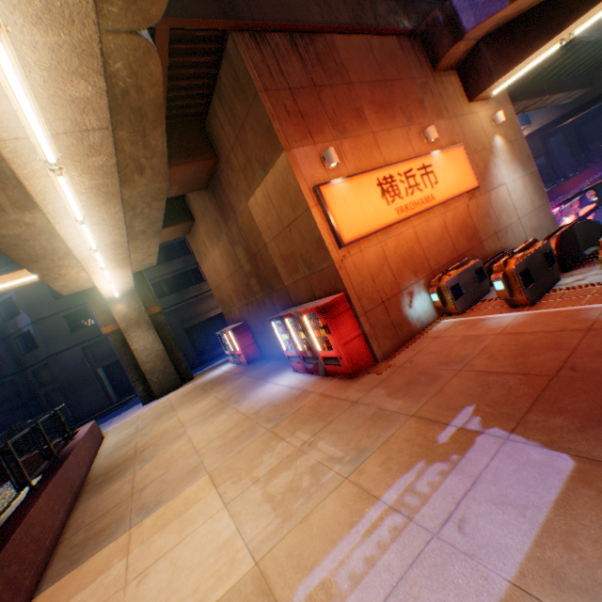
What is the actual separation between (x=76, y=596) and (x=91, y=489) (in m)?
4.62

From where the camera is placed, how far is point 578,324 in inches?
212

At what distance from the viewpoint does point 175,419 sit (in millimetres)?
11359

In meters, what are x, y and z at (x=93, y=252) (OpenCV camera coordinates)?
(-6.27, -1.46, 9.10)

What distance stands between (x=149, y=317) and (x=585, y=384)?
1840cm

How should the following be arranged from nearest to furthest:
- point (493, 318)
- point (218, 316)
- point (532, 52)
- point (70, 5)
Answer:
point (70, 5) < point (493, 318) < point (532, 52) < point (218, 316)

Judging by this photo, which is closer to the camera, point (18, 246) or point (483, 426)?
point (483, 426)

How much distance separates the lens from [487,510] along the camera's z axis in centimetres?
295

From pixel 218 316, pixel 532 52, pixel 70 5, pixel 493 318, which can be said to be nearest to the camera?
pixel 70 5

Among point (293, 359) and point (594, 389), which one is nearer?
point (594, 389)

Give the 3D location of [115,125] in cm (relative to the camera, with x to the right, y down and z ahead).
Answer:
(-387, -365, 627)

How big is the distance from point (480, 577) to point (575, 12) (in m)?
13.7

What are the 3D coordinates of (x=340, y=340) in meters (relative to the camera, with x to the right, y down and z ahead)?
(1.00, 0.98, 7.52)

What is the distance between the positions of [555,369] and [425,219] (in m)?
6.07

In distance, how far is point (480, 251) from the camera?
1050cm

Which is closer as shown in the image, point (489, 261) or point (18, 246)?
point (18, 246)

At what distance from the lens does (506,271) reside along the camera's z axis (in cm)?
694

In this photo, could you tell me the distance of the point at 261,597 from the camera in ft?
10.2

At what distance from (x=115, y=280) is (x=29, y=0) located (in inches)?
482

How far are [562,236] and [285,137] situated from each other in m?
7.84

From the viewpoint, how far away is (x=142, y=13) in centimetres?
474

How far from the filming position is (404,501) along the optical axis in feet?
11.3

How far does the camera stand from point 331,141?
8.10 metres
